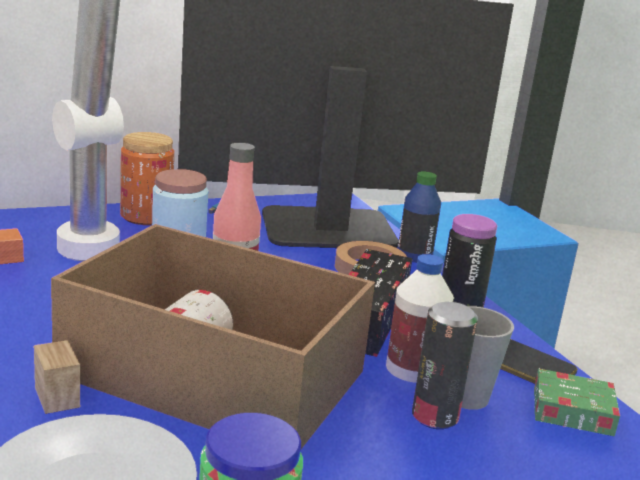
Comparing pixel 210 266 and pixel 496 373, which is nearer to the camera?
pixel 496 373

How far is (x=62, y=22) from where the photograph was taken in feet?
4.374

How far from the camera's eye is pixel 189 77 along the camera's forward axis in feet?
4.339

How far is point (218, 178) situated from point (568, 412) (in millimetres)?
690

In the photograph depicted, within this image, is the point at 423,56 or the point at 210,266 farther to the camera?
the point at 423,56

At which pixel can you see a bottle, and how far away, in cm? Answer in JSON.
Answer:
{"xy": [414, 316], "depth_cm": 99.0}

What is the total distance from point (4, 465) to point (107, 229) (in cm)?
54.0

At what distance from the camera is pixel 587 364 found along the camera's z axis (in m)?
2.795

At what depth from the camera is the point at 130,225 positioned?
1.390 metres

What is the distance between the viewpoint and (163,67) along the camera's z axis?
1.425 metres

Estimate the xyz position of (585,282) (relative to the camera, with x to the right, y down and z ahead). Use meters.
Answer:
(1.071, 0.171, 3.432)

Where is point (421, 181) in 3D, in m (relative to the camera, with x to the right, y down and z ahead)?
(0.159, -0.091, 1.329)

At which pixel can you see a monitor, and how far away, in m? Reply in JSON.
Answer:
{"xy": [341, 101], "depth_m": 1.346}

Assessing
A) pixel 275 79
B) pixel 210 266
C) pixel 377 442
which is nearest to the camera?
pixel 377 442

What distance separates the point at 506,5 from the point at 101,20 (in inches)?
25.07

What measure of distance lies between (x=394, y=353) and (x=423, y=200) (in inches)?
14.59

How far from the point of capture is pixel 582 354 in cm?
285.6

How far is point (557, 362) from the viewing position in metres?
1.084

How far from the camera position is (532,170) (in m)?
2.442
